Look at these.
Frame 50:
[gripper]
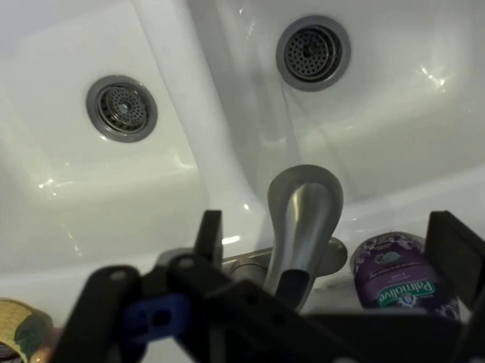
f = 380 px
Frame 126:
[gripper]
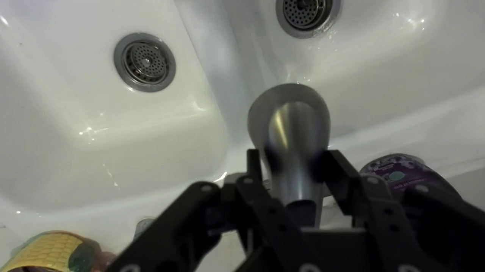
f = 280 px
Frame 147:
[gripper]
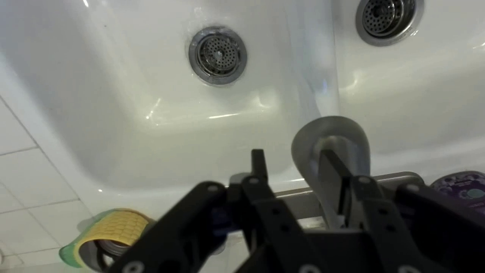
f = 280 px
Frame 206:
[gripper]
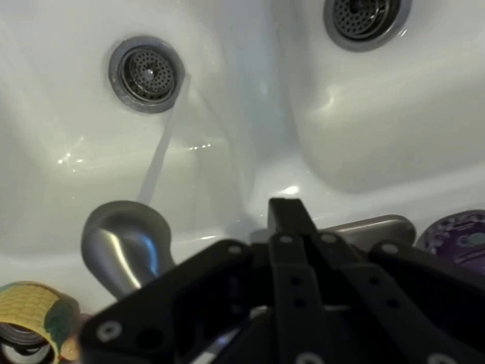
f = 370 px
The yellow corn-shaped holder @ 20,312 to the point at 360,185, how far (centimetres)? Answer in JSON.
{"answer_cm": 42.8}
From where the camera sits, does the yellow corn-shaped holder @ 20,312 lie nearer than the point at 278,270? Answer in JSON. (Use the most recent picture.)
{"answer": false}
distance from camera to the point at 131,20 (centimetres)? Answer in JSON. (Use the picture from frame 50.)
{"answer_cm": 57.0}
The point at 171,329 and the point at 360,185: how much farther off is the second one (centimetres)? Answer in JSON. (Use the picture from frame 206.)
{"answer_cm": 36.3}
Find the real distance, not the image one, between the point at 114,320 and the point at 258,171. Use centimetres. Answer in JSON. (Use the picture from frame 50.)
{"answer_cm": 48.8}
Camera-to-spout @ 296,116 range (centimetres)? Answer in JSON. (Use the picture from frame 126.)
{"answer_cm": 16.2}
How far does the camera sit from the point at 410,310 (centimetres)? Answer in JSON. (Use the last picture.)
{"answer_cm": 8.8}
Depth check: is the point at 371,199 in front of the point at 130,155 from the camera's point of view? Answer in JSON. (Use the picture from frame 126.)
{"answer": true}
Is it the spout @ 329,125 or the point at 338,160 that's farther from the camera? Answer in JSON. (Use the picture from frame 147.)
{"answer": "spout @ 329,125"}
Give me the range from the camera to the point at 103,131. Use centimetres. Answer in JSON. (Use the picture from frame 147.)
{"answer_cm": 51.2}
